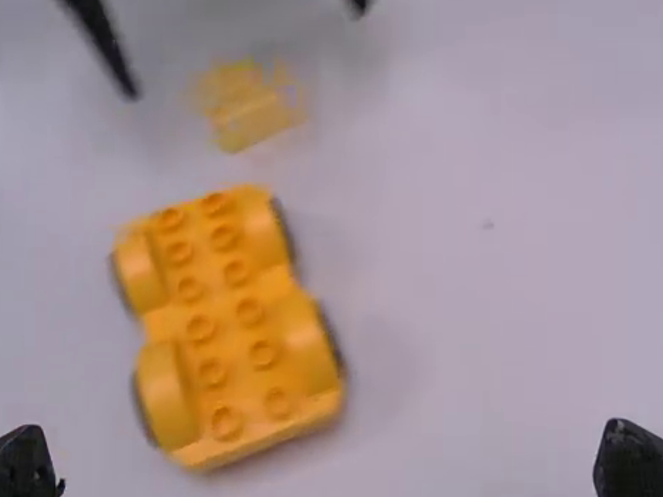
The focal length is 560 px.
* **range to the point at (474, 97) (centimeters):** 27
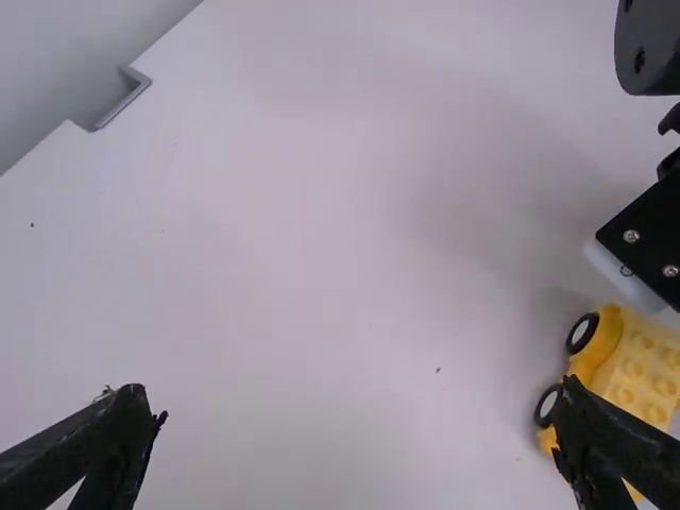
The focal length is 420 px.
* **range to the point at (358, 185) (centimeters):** 30
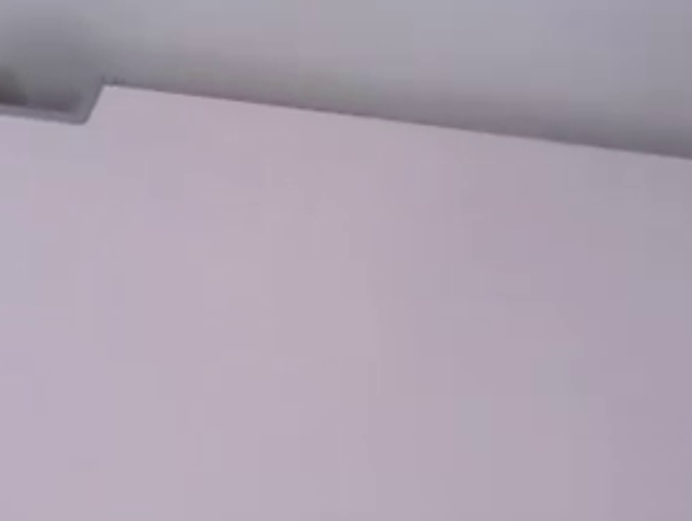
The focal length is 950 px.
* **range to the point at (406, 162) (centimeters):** 48
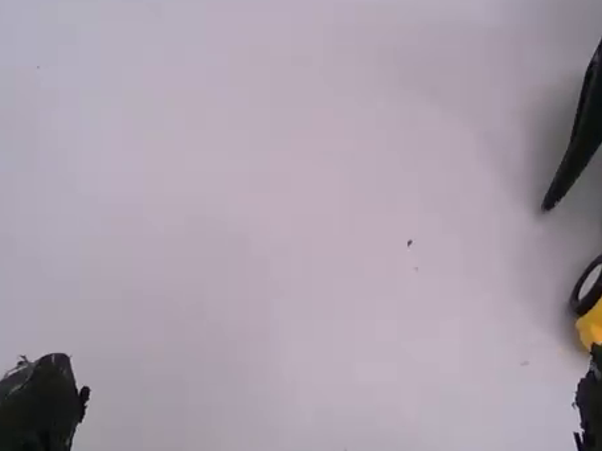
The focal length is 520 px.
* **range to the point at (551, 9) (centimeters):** 28
